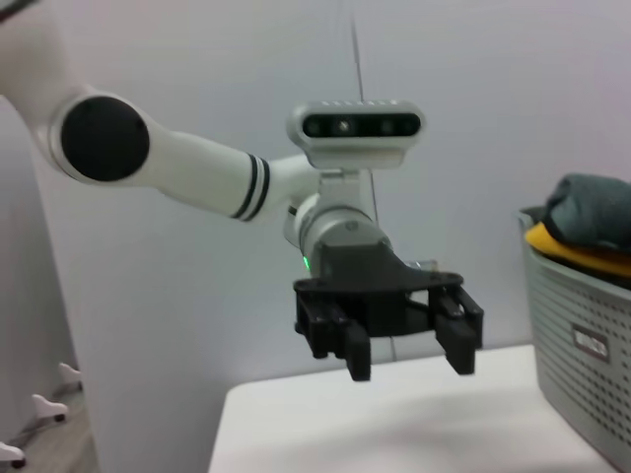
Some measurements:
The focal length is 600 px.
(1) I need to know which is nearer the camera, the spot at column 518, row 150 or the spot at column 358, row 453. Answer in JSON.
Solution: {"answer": "spot at column 358, row 453"}
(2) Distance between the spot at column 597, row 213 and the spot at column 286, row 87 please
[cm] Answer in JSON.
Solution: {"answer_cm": 36.3}
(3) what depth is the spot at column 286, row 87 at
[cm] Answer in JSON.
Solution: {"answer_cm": 68.9}
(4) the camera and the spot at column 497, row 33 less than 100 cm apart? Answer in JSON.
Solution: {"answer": true}
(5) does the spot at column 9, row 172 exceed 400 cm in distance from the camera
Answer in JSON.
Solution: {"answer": false}
